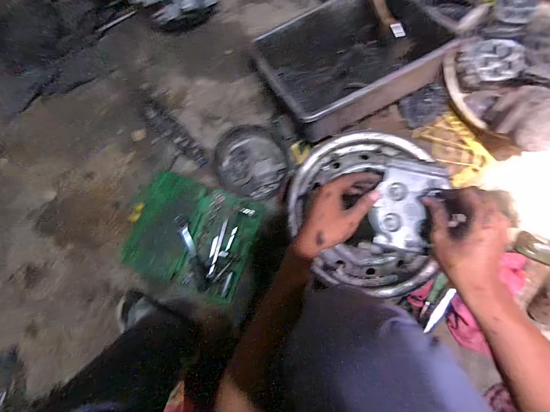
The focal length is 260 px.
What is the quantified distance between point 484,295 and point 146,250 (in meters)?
0.69

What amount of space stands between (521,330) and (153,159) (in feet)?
2.56

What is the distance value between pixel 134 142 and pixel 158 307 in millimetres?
443

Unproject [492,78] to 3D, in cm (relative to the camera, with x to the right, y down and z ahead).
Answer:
(52.3, -30.6, 61.5)

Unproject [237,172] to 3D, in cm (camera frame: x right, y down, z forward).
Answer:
(-10.2, -9.1, 68.5)

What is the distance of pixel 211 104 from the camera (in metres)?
0.74

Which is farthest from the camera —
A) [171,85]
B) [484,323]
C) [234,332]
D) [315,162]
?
[171,85]

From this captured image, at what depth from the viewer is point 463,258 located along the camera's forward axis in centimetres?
30.6

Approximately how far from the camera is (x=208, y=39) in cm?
72.8

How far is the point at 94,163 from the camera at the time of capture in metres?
0.64

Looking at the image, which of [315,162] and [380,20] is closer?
[315,162]

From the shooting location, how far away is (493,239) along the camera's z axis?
0.939 ft

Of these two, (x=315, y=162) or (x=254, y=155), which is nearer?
(x=315, y=162)

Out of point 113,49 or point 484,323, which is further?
point 113,49

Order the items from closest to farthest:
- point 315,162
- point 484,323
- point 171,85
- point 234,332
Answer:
point 484,323, point 315,162, point 234,332, point 171,85

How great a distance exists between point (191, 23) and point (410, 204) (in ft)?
2.42

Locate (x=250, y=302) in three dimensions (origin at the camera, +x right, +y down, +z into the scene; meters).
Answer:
(-0.064, 0.253, 0.669)

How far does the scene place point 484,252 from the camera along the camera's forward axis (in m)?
0.29

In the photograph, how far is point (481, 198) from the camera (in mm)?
301

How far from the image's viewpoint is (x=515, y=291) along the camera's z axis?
61.9 cm

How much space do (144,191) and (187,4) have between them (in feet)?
1.67

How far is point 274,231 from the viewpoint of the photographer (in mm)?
705

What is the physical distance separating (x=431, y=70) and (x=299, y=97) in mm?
338
